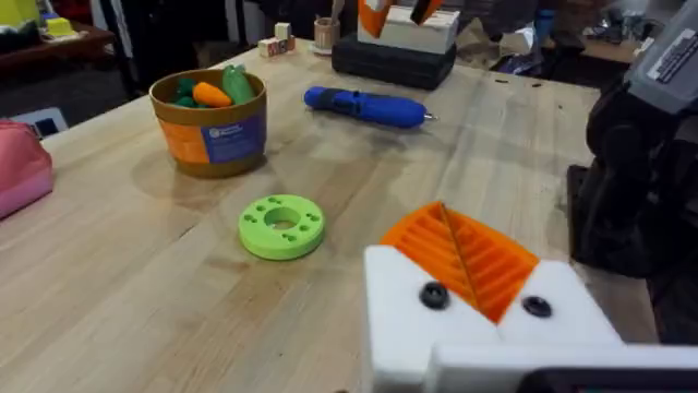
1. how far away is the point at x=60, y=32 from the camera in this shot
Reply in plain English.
The point at x=60, y=32 appears at a camera distance of 135.6 cm.
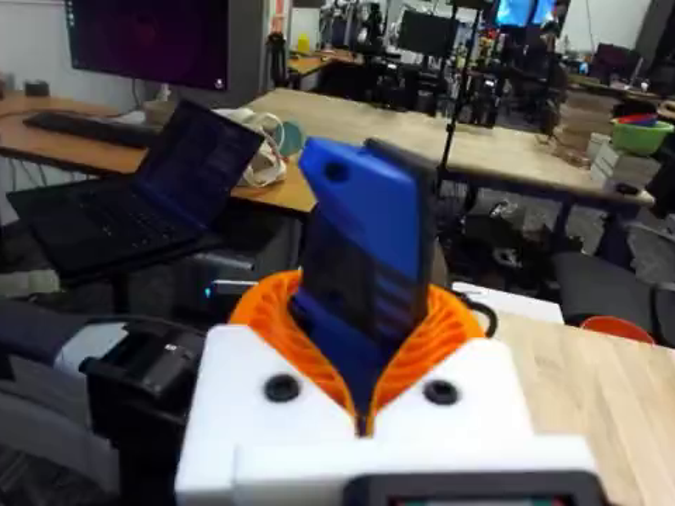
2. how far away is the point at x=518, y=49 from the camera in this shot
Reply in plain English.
The point at x=518, y=49 appears at a camera distance of 455.8 cm.
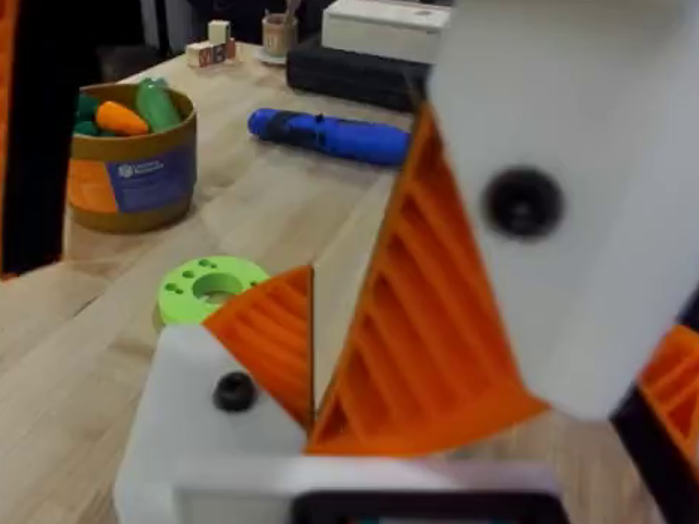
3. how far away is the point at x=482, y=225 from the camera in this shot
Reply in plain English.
The point at x=482, y=225 appears at a camera distance of 9.6 cm.
